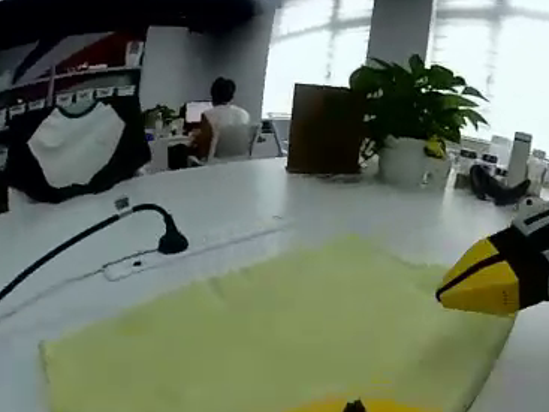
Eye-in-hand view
> What's the camera depth reading for the yellow garment at pixel 249,355? (Unit: cm)
18.5 cm.
> When you look at this photo, can you tell me which of the two, the black gooseneck microphone at pixel 168,234 or the spot at 108,150, is positioned farther away from the camera that took it?
The spot at 108,150.
> For the spot at 154,87 and the spot at 400,59, how much farther from the camera is the first? (Unit: cm)
205.3 cm.
> distance camera the spot at 114,328
(Unit: cm)
21.4 cm.
> Is the spot at 199,322 set back farther from the camera than the spot at 439,352? Reply YES or NO.
YES.
